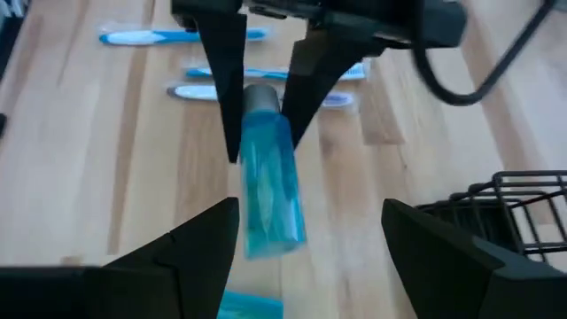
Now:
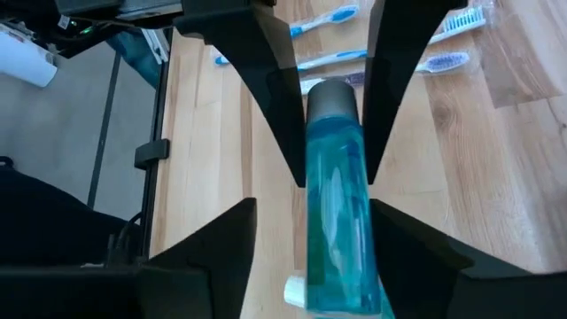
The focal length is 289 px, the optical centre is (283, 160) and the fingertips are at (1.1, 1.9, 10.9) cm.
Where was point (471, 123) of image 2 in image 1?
[347, 154]
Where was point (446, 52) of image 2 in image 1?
[338, 92]
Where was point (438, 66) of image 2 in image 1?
[329, 101]
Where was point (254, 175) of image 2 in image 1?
[132, 177]
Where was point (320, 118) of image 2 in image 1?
[257, 111]
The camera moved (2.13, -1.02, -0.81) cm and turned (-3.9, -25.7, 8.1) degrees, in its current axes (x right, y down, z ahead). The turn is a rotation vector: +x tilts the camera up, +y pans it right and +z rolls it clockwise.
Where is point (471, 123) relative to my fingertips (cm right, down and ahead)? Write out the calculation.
Same point in image 1: (347, 154)
Lens distortion: small
Corrected for the turn = (347, 154) rotated by (3.9, 25.7, -8.1) degrees = (507, 108)
Disparity in x = 507 - 471 = 36 px
Pixels from centre = 507 - 283 = 224 px
Depth = (focal length × move right - pixels from centre × move ahead) / disparity = (289 × 2.13 - 224 × (-0.81)) / 36 = (615.57 - (-181.44)) / 36 = 797.01 / 36 = 22.1 cm
Right of the camera ≈ 14.6 cm
Down from the camera ≈ -2.9 cm
Offset = (right, down, depth) - fingertips = (14.6, -2.9, 22.1) - (1.1, 1.9, 10.9) = (13.5, -4.8, 11.2) cm
Between the fingers? no
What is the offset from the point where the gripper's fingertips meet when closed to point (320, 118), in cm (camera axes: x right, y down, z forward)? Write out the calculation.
Same point in image 1: (257, 111)
Lens distortion: small
Corrected for the turn = (257, 111) rotated by (3.9, 25.7, -8.1) degrees = (383, 82)
Disparity in x = 383 - 320 = 63 px
Pixels from centre = 383 - 283 = 100 px
Depth = (focal length × move right - pixels from centre × move ahead) / disparity = (289 × 2.13 - 100 × (-0.81)) / 63 = (615.57 - (-81)) / 63 = 696.57 / 63 = 11.1 cm
Right of the camera = (x - centre x) × depth / focal length = (320 - 283) × 11.1 / 289 = 1.4 cm
Down from the camera = (y - centre y) × depth / focal length = (118 - 160) × 11.1 / 289 = -1.6 cm
Offset = (right, down, depth) - fingertips = (1.4, -1.6, 11.1) - (1.1, 1.9, 10.9) = (0.3, -3.5, 0.2) cm
Between the fingers? no
